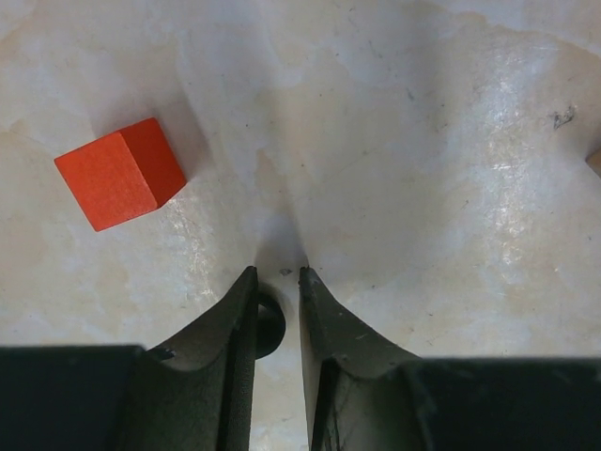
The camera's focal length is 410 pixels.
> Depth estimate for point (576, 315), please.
14.9 centimetres.
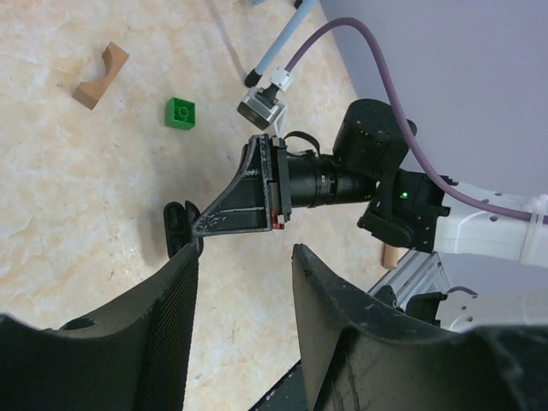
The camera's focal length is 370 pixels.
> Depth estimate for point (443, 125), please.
73.7 centimetres.
